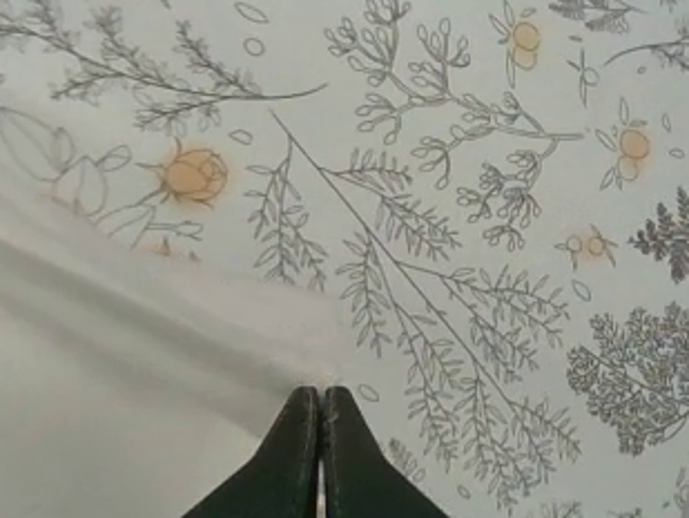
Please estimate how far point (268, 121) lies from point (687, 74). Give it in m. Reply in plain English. The Euclidean distance from point (268, 121) to point (687, 74) measures 0.17 meters.
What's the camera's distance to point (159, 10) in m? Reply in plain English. Point (159, 10) is at a depth of 0.28 meters.
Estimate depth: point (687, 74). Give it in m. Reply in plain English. Point (687, 74) appears at a camera distance of 0.35 meters.
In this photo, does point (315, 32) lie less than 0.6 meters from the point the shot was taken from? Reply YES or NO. YES
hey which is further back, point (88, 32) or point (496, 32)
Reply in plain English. Of the pair point (88, 32) and point (496, 32), the one farther out is point (496, 32).
